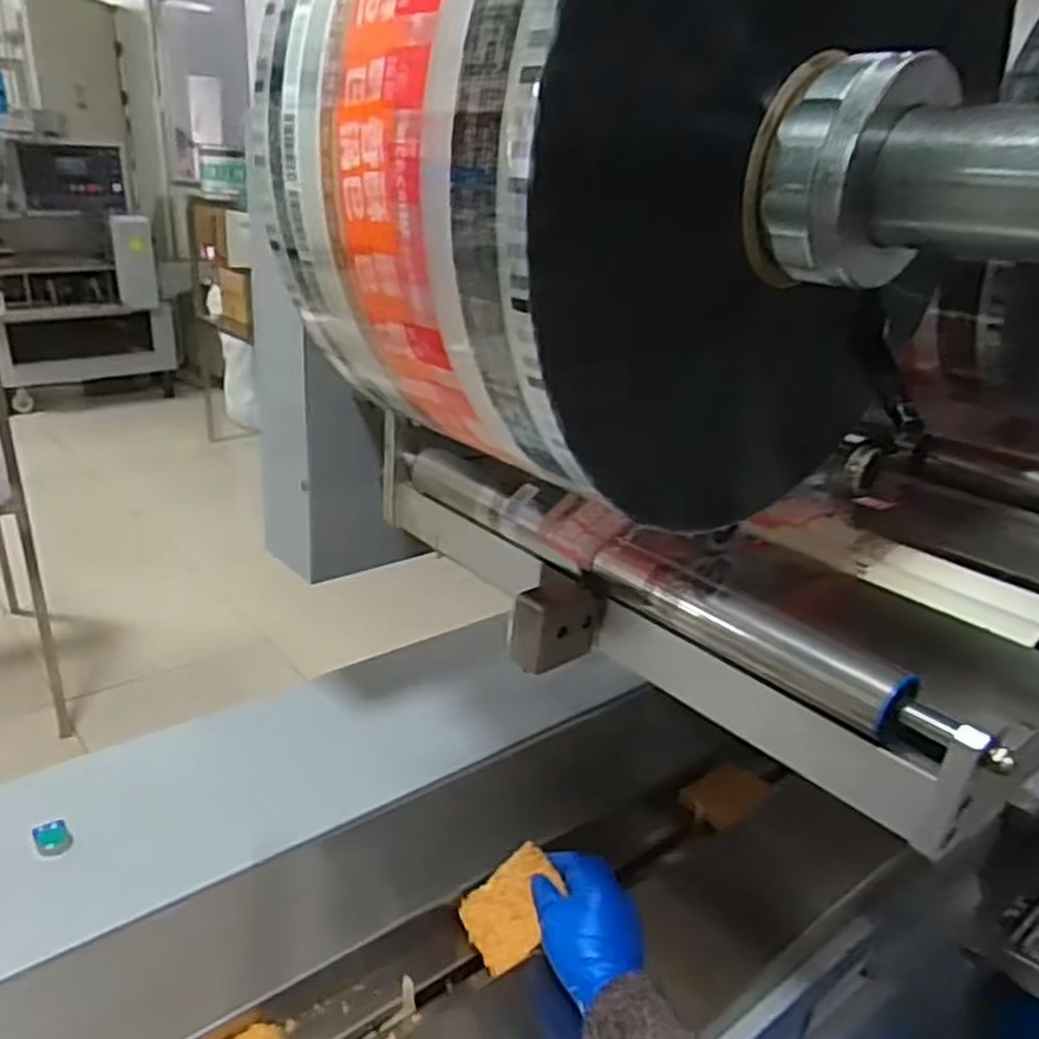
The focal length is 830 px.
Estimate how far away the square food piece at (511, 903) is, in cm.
68.0
